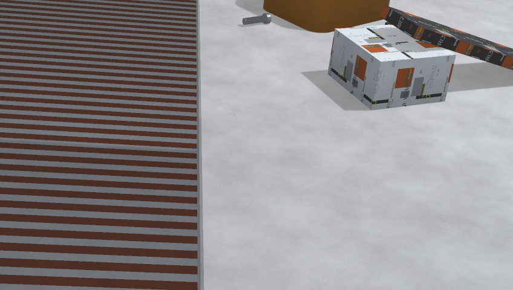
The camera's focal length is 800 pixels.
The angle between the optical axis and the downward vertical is 61 degrees.
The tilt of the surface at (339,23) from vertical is 0 degrees.
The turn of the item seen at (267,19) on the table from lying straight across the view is 34 degrees.
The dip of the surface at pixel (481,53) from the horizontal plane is 90 degrees.
